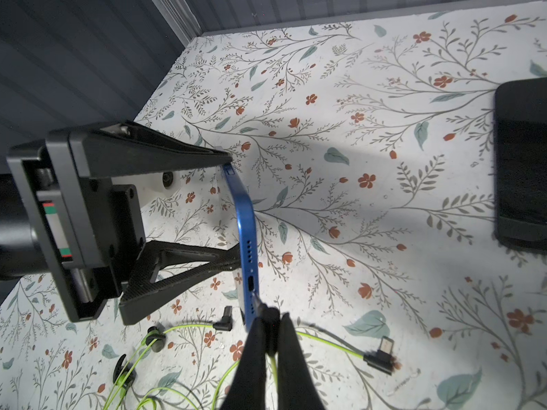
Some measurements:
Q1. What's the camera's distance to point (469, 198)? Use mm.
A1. Approximately 192 mm.

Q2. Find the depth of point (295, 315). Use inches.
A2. Approximately 8 in.

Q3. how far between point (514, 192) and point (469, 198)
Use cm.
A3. Approximately 3 cm.

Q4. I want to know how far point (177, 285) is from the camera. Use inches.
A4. Approximately 6 in.

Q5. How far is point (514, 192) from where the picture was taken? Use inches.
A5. Approximately 7 in.

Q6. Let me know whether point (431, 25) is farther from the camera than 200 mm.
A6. Yes.

